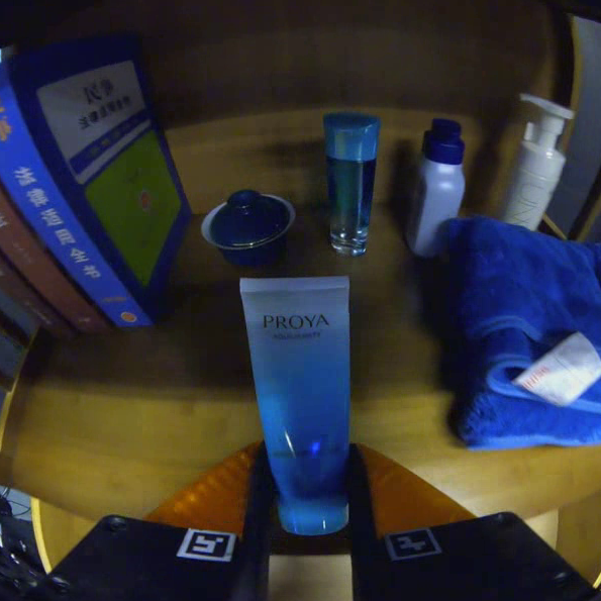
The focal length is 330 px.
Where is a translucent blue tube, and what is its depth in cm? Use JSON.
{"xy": [297, 306], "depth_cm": 9.7}
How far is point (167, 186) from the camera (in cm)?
28.1
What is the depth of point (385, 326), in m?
0.232
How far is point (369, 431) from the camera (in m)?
0.186
